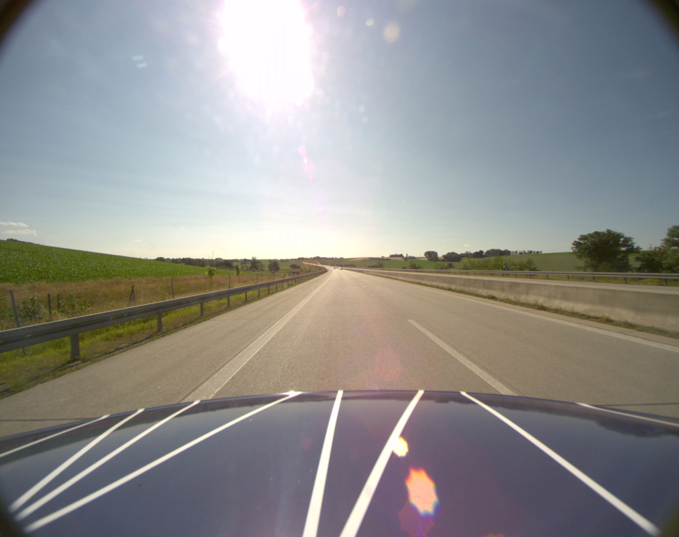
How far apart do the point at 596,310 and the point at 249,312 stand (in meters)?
10.9

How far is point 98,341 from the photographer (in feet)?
21.7

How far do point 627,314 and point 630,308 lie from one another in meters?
0.15

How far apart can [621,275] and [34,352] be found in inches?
1073

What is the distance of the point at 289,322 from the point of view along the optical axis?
24.7 ft

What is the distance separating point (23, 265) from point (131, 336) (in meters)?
42.9

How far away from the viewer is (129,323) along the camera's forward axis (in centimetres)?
545

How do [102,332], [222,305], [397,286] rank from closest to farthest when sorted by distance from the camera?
[102,332] < [222,305] < [397,286]

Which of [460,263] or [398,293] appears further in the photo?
[460,263]

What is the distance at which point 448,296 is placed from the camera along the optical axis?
1220 cm

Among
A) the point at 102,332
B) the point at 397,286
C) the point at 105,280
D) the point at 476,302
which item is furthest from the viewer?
the point at 105,280

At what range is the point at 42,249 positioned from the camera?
2407 inches

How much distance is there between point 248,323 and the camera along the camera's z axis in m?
7.45

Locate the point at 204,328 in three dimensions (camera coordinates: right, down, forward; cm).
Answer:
(-405, 171, 711)

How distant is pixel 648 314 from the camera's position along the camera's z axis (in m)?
5.18

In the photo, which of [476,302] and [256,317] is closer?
[256,317]

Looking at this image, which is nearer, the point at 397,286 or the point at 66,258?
the point at 397,286

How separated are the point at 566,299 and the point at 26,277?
43.6 m

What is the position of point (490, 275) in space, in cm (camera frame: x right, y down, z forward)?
(1921, 60, 3065)

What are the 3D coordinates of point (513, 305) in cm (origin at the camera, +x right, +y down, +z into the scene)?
(637, 125, 882)

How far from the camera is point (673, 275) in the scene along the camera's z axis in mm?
13765

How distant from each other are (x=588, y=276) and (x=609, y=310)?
58.8 feet

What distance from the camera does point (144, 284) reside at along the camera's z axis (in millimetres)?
25074
